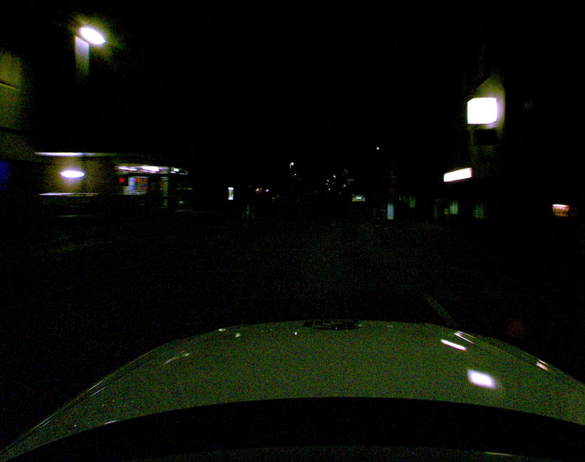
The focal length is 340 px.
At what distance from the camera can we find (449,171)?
15.8m

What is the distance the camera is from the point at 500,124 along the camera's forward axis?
10149 millimetres

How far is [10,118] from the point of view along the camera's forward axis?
1021cm

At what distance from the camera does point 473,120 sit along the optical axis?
1255 cm

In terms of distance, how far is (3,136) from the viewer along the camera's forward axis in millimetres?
9972

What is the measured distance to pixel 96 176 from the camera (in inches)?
829

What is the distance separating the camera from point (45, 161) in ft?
34.6

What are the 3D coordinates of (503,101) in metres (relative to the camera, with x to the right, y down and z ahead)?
(6.92, -4.13, 10.04)

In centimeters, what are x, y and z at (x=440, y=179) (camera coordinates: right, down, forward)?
(816, -273, 1764)

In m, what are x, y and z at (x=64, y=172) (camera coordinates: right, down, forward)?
(-13.28, -3.52, 21.41)

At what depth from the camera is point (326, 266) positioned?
7.18 meters

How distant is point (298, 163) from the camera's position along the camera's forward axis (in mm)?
43314
